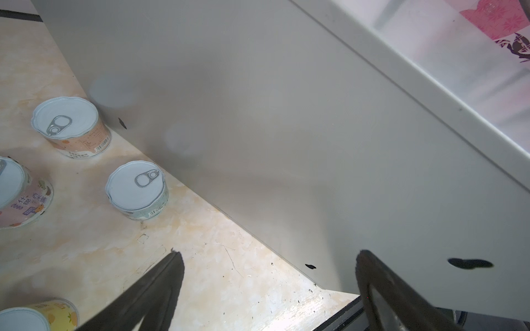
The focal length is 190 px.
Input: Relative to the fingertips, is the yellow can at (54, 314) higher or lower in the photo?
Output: lower
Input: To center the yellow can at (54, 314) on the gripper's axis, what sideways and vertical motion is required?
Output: left by 24.0 cm, down by 15.6 cm
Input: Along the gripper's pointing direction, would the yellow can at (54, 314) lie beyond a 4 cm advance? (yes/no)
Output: yes
